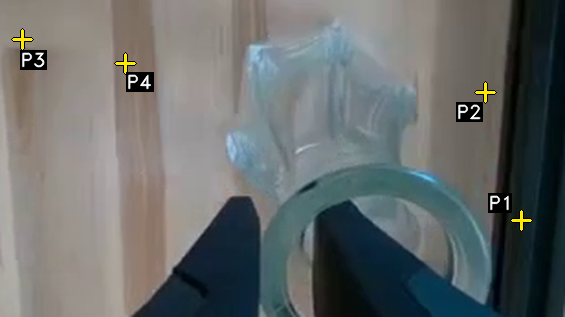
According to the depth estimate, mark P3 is 21.0 centimeters from the camera.
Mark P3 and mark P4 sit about 4.0 centimeters from each other.
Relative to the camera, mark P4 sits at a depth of 21.2 centimeters.
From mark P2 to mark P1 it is 4.7 centimeters.
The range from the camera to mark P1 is 21.9 centimeters.
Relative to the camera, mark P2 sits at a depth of 21.4 centimeters.
